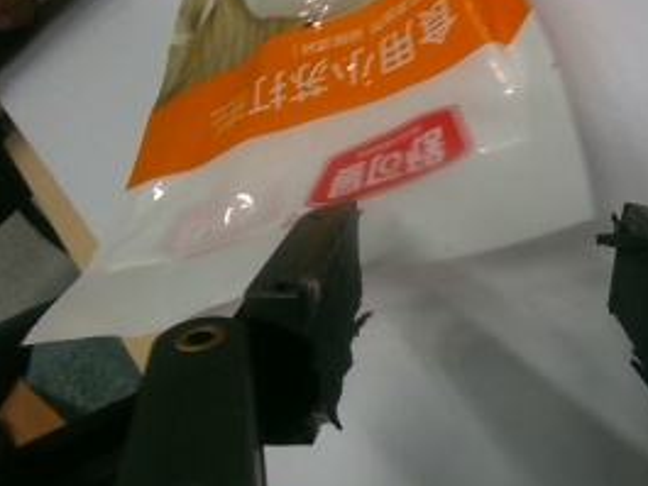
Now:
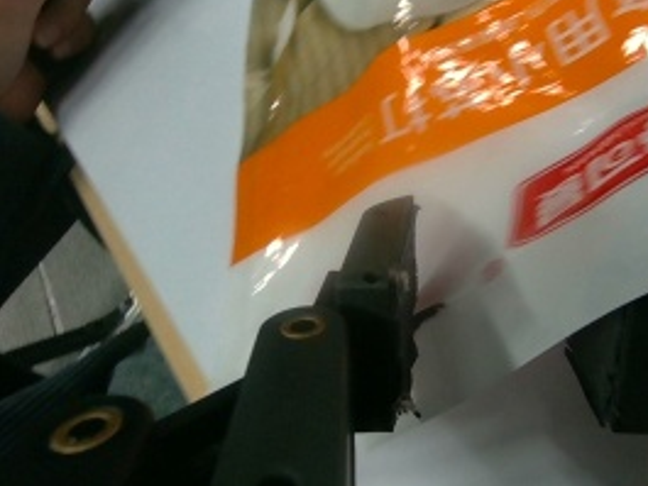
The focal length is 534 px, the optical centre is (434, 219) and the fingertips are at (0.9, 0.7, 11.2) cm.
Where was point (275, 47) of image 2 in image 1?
[201, 15]
